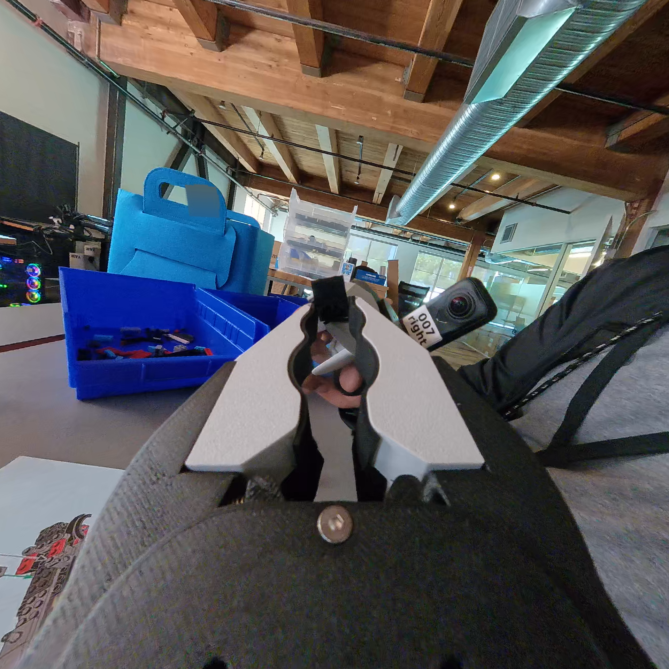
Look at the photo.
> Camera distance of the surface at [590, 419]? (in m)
0.247 m
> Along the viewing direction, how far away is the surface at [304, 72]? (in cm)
333.6 cm
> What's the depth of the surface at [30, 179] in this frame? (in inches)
127.9 in
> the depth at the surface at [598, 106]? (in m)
3.117 m
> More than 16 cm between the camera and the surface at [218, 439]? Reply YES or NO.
NO
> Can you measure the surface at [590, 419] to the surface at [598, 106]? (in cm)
472.5 cm
